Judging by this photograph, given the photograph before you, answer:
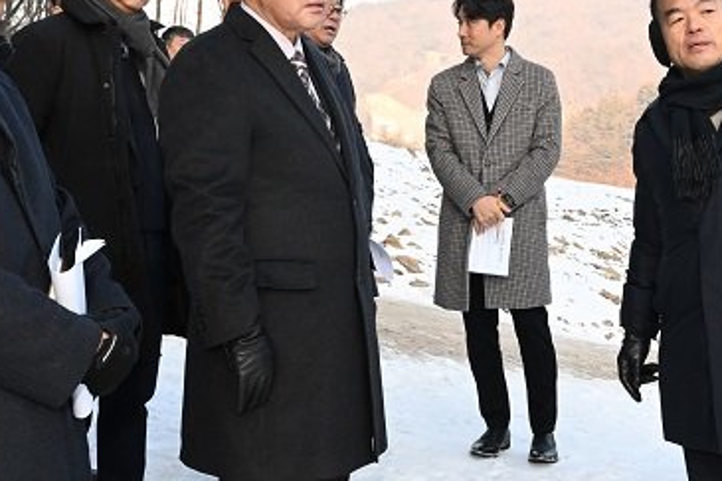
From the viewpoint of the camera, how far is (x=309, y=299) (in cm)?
278

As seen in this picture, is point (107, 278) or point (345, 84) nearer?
point (107, 278)

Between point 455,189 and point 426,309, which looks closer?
point 455,189

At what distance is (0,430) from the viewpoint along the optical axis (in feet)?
6.18

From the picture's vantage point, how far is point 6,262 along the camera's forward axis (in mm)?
1939

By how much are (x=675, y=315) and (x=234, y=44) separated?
4.54 ft

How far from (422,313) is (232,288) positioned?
683 cm

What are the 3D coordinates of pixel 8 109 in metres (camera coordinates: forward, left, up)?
(2.04, 0.58, 0.22)

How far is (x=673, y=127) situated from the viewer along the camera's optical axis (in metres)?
3.17

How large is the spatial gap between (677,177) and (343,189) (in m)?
0.94

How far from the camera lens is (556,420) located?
5.89 m

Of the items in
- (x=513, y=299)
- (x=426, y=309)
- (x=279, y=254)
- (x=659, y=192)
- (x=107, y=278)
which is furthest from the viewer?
(x=426, y=309)

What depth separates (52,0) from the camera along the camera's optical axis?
4.52 metres

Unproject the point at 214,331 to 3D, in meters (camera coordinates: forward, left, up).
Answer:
(2.68, 0.32, -0.20)

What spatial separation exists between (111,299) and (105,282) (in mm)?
77

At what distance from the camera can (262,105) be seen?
2710 mm

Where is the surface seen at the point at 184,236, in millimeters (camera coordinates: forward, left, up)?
(2662, 379, 12)

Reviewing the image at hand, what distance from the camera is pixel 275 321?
2.76m

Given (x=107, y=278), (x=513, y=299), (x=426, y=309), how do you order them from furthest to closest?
(x=426, y=309) > (x=513, y=299) > (x=107, y=278)

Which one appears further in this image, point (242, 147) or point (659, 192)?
point (659, 192)

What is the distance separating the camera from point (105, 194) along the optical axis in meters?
3.72

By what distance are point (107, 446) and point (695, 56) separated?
7.34 feet

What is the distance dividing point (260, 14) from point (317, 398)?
0.91 metres
